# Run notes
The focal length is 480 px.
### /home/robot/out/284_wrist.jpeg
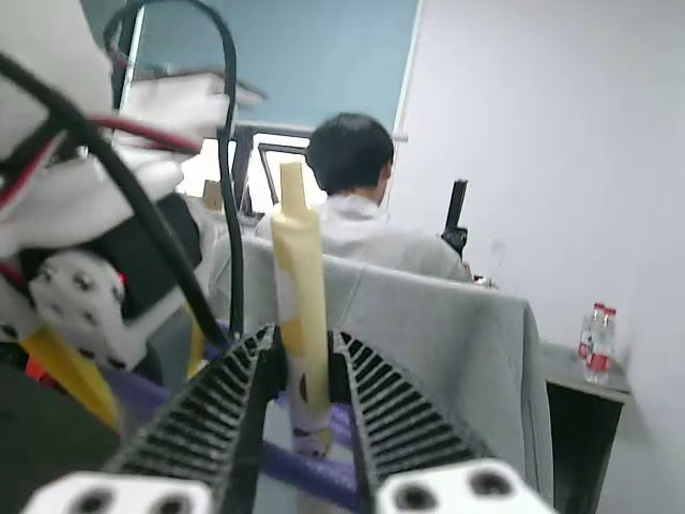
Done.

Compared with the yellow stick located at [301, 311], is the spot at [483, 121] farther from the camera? Yes
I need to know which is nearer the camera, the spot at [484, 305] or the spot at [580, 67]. The spot at [484, 305]
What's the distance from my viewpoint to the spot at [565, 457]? 1.48 m
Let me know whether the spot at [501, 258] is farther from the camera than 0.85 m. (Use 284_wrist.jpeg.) Yes
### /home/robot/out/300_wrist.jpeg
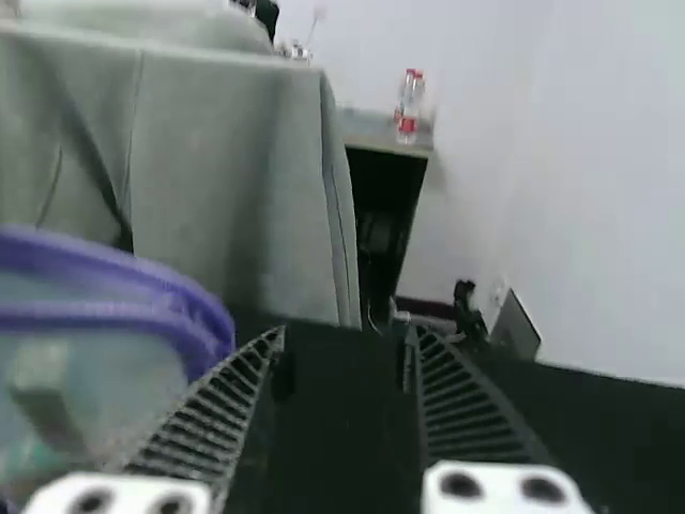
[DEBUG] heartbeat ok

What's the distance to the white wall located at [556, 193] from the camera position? 1.31 m
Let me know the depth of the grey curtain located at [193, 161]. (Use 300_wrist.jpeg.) 0.58 m
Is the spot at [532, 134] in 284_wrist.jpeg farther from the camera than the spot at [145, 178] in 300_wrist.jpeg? Yes
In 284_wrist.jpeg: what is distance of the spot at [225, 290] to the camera 0.61 m
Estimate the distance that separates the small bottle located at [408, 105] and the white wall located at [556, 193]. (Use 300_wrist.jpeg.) 0.67 m
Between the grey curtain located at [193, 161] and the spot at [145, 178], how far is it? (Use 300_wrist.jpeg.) 0.06 m
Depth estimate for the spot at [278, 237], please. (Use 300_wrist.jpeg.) 0.66 m
